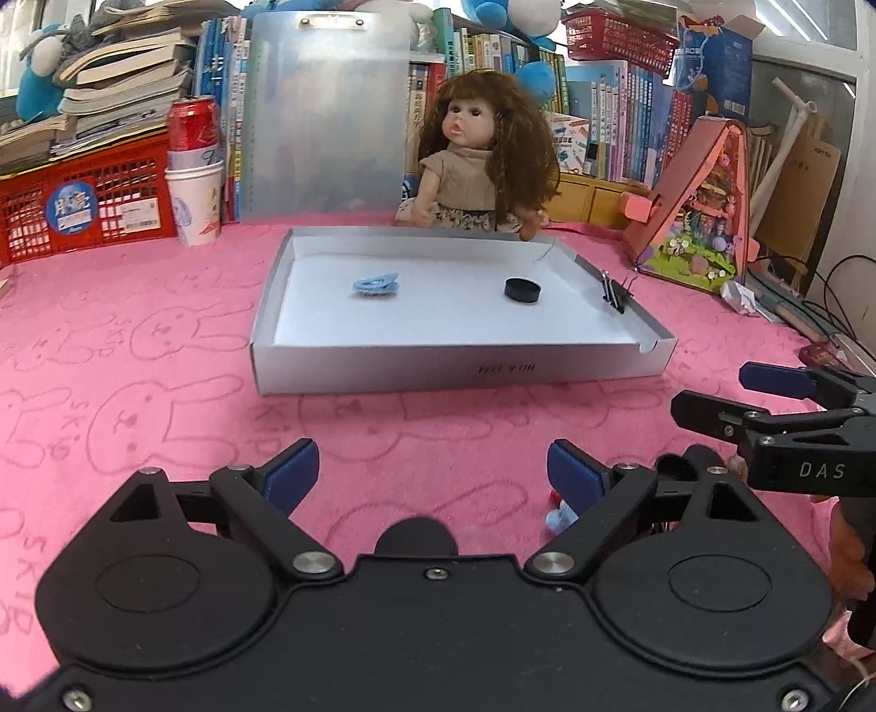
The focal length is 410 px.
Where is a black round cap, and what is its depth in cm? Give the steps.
Position in the image: (521, 290)
Edges: (505, 287), (539, 294)
Span in pixels = √((539 − 505)² + (294 − 287)²) = 35 px
Actual span ≈ 3.3 cm
Depth = focal length × actual span ÷ span in pixels = 410 × 3.3 ÷ 35 = 38.7 cm
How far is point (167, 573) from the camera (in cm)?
4.8
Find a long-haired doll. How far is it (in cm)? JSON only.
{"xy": [488, 156], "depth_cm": 46.5}
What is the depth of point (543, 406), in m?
0.25
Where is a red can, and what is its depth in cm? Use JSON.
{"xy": [192, 119], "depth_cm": 34.4}
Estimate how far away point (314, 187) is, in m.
0.51
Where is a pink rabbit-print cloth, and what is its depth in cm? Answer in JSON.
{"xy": [126, 359], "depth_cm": 23.5}
